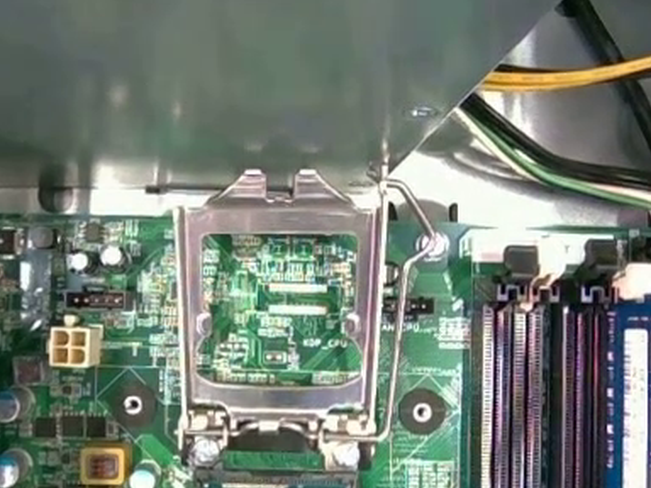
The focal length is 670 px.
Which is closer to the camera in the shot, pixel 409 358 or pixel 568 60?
pixel 409 358

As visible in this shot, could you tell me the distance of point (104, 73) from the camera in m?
0.10

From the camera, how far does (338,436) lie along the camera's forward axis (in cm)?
17.1

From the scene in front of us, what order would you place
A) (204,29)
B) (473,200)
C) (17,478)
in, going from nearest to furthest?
(204,29), (17,478), (473,200)

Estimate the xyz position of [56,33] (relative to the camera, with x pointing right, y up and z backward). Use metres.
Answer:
(-0.033, 0.026, -0.080)

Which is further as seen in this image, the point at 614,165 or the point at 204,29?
the point at 614,165

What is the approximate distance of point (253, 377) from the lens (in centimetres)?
17.2

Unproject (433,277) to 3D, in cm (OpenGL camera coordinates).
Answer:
(2.8, -0.9, -18.1)

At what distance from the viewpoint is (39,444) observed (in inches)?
6.49

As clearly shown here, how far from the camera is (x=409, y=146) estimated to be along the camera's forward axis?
0.452ft

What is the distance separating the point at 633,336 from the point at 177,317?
110 mm

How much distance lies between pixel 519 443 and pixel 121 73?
0.14m

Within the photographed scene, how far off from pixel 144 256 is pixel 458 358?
0.284 ft

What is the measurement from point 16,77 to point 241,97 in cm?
3.4

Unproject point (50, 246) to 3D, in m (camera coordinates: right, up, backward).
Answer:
(-0.072, 0.000, -0.169)

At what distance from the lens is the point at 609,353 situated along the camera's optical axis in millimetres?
172

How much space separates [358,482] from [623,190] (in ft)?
0.33

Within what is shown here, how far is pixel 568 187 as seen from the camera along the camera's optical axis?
18.3cm

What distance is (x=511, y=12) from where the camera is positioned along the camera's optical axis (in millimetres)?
78

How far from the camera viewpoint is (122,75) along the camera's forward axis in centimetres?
9.5

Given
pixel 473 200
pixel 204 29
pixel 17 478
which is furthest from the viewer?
pixel 473 200

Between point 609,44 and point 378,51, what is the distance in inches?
5.29

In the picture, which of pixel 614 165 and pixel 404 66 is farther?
pixel 614 165
